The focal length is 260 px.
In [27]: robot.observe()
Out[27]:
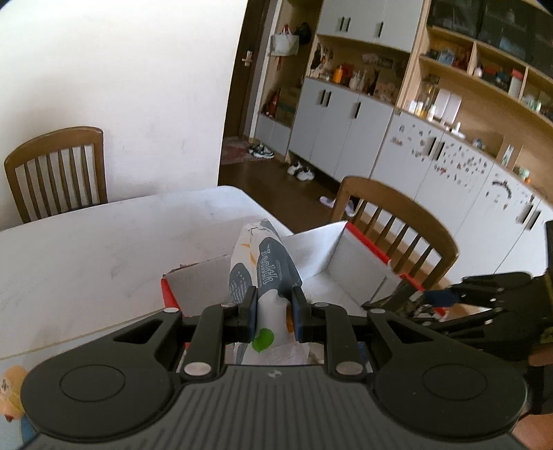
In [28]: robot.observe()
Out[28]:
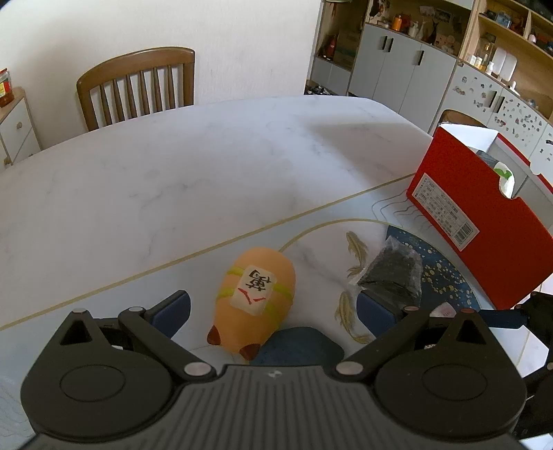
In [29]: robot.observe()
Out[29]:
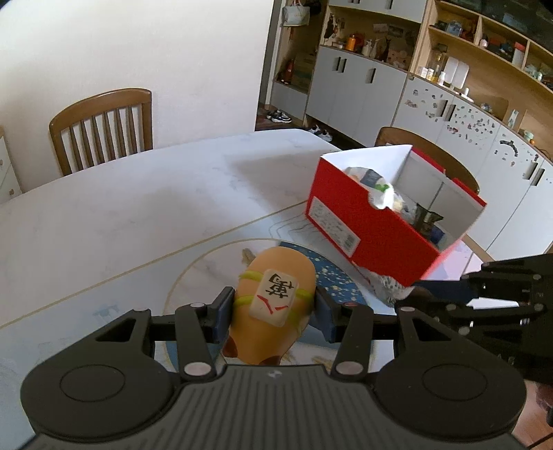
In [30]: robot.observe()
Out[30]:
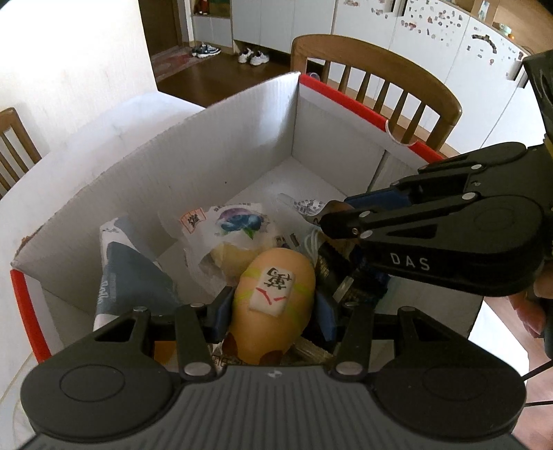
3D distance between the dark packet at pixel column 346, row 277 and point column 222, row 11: 2.61 meters
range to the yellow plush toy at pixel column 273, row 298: 0.12 meters
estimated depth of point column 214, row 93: 1.70 meters
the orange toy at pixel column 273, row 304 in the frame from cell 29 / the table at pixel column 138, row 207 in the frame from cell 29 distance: 0.34 meters
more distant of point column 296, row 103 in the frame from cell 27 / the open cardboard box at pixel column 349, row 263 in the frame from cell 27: point column 296, row 103 in the frame from cell 27
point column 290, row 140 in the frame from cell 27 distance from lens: 2.56 meters
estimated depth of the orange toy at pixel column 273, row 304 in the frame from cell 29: 0.12 meters
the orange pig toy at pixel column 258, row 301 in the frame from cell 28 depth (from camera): 0.14 meters
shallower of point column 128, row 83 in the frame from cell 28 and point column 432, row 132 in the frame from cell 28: point column 128, row 83 in the frame from cell 28
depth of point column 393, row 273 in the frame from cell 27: 0.33 meters
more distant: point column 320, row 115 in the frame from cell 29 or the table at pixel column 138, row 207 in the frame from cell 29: point column 320, row 115 in the frame from cell 29
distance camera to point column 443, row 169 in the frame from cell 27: 1.43 meters
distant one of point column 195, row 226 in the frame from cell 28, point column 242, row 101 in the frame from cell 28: point column 242, row 101 in the frame from cell 28
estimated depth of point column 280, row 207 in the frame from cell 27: 2.07 meters
